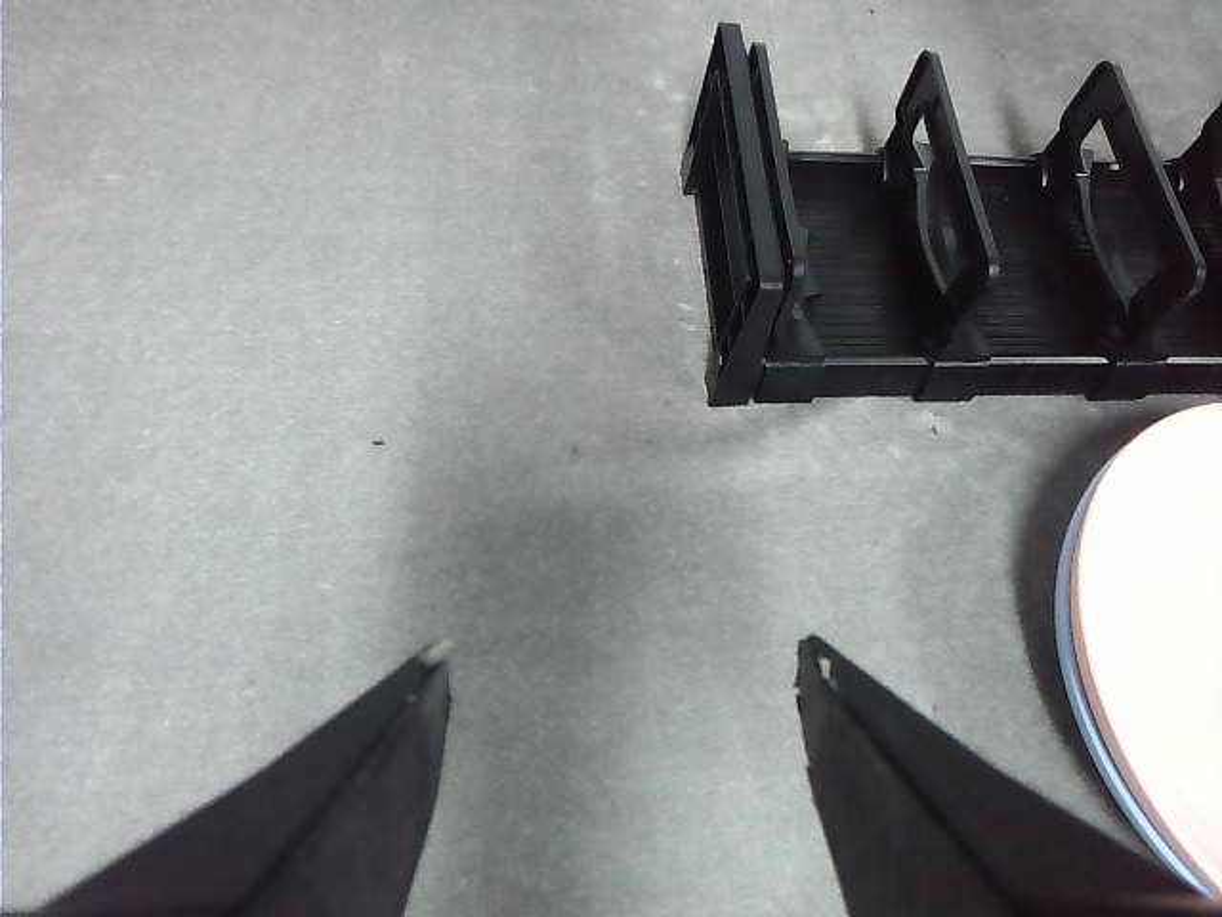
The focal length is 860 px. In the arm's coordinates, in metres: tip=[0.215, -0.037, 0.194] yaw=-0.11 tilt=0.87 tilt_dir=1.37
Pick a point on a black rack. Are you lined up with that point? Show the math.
Black rack: pixel (915, 287)
Going straight down, the gripper lands at: (576, 820)
Offset right in the image: about 0.139 m
Offset up in the image: about 0.208 m
Image right, in the arm's axes = (cos(yaw), sin(yaw)) = (cos(-0.11), sin(-0.11)) = (0.994, -0.110)
Image up, in the arm's axes = (-sin(yaw), cos(yaw)) = (0.110, 0.994)
Move = offset right * image right + offset up * image up = 0.139 * (0.994, -0.110) + 0.208 * (0.110, 0.994) = (0.161, 0.191) m
New position = tip + move = (0.215, -0.037) + (0.161, 0.191) = (0.376, 0.154) m
Distance to move = sqrt(0.161^2 + 0.191^2) = 0.250 m
Lined up (within 0.02 m)? 0.250 >= 0.02, so no
